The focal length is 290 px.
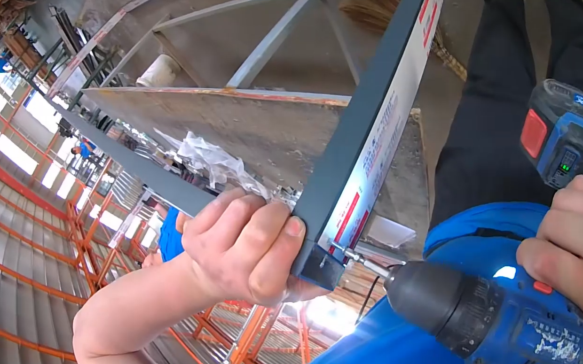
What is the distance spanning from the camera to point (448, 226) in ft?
1.362

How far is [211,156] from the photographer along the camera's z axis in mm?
1147

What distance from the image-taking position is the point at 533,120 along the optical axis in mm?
169

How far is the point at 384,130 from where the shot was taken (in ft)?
0.753

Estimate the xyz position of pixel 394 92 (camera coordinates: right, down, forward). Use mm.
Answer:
(89, -77, 229)

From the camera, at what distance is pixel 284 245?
0.560 feet

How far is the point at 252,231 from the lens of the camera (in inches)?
6.55

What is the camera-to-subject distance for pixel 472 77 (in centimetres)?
53.8

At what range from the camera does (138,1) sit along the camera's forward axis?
179.3 cm

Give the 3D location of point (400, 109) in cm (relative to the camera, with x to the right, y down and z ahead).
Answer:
(10.2, -6.7, 25.1)

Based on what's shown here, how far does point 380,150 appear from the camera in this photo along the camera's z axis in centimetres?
23.1

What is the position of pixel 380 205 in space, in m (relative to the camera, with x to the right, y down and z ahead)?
(0.258, 0.072, 0.810)
